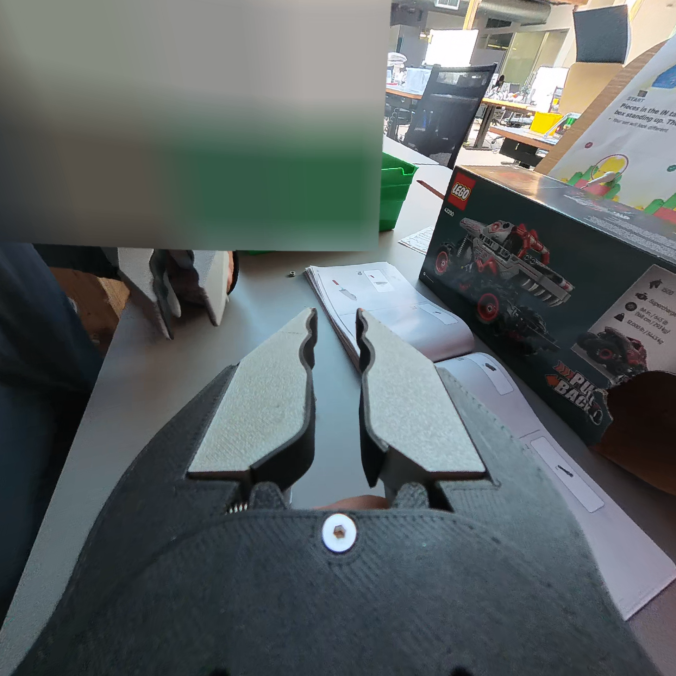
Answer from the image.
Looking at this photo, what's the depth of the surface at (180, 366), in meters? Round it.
0.26
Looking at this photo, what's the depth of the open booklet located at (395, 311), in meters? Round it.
0.33
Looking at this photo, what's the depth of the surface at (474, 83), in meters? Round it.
1.28
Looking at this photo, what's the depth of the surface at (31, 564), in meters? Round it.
0.15
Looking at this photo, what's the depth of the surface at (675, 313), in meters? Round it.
0.17
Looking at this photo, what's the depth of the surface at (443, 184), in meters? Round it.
0.75
